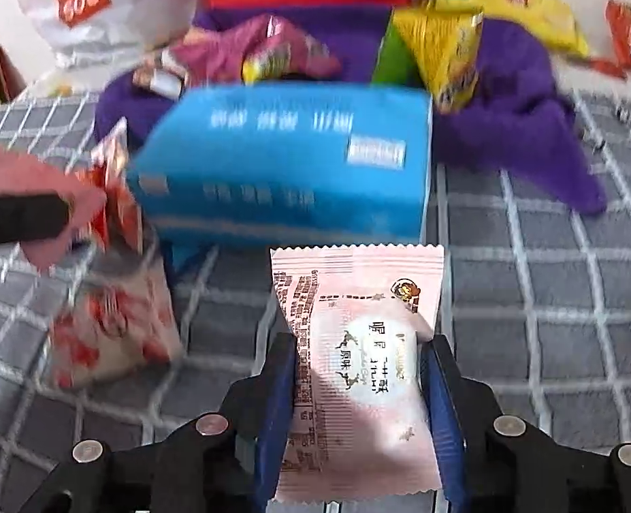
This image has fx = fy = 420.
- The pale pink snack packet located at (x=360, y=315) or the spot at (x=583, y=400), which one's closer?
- the pale pink snack packet located at (x=360, y=315)
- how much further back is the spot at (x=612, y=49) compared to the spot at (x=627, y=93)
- roughly 6.4 cm
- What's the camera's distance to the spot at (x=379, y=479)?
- roughly 10.1 cm
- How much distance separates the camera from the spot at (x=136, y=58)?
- roughly 43.5 cm
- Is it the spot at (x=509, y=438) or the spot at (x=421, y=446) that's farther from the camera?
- the spot at (x=421, y=446)
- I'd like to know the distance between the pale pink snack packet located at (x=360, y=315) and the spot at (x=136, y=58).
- roughly 47.1 cm
